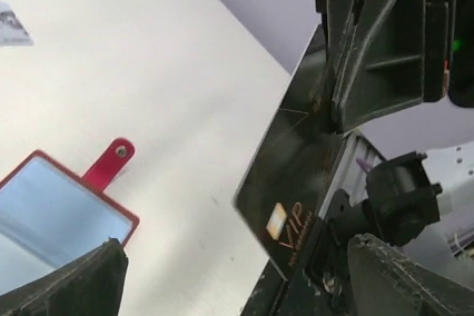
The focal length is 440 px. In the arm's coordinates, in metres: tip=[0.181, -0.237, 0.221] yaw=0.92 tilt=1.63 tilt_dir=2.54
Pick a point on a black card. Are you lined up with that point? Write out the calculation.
Black card: at (284, 190)
Where the gripper would land, going straight down: (236, 244)
Error right in the image: about 0.007 m
Error up in the image: about 0.017 m
Image right, in the arm's axes = (cos(yaw), sin(yaw)) = (cos(0.92), sin(0.92)) = (0.606, 0.796)
Image up, in the arm's axes = (-sin(yaw), cos(yaw)) = (-0.796, 0.606)
Move = error right * image right + error up * image up = 0.007 * (0.606, 0.796) + 0.017 * (-0.796, 0.606) = (-0.009, 0.016) m
Target = tip + move = (0.181, -0.237) + (-0.009, 0.016) = (0.172, -0.221) m
Length of the move = sqrt((-0.009)^2 + 0.016^2) = 0.018 m
Lined up (within 0.02 m)? 0.018 < 0.02, so yes
